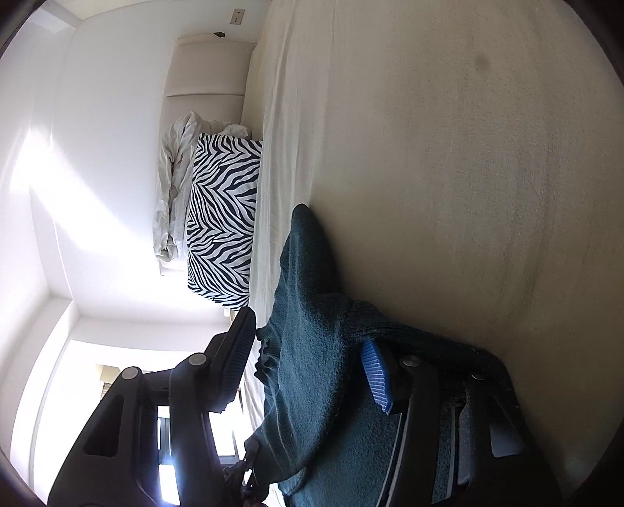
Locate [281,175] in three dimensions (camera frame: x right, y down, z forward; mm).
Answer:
(-33, -106, 322)

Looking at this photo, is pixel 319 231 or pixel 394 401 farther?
pixel 319 231

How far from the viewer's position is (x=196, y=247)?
2.538ft

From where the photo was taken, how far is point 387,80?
0.101 metres

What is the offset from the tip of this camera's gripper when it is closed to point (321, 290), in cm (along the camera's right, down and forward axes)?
(1.0, -1.1, 2.8)

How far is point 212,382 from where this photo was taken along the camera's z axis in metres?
0.070

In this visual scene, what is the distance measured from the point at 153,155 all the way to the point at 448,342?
2.042 m

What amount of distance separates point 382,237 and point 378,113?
2.76 inches

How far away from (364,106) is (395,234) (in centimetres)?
8.4

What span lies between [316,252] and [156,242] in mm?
968

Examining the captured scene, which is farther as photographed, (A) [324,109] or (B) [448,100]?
(A) [324,109]

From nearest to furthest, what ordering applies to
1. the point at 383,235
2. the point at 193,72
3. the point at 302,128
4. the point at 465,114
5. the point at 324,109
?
the point at 465,114 → the point at 383,235 → the point at 324,109 → the point at 302,128 → the point at 193,72

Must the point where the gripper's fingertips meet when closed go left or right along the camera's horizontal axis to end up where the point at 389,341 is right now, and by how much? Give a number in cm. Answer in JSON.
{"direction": "right", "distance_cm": 3.3}

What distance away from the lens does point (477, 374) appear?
0.200 feet

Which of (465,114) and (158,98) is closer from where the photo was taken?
(465,114)

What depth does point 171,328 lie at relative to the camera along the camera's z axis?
2.155 meters

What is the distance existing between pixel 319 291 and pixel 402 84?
0.133 metres

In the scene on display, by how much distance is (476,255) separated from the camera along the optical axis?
0.065 metres

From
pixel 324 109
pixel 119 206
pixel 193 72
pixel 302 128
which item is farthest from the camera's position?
pixel 119 206

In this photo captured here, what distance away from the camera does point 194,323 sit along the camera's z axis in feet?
7.517

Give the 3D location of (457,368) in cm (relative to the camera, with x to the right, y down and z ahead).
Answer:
(5.5, 4.2, 6.7)

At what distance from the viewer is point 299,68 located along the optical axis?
0.797 feet

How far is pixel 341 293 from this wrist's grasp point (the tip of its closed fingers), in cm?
3.7

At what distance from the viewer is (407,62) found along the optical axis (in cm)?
8.5

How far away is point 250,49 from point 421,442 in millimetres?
1973

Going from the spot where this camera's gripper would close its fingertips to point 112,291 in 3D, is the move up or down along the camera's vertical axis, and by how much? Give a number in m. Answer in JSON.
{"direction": "down", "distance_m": 0.374}

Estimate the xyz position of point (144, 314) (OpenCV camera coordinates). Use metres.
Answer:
(-1.706, 0.668, 2.087)
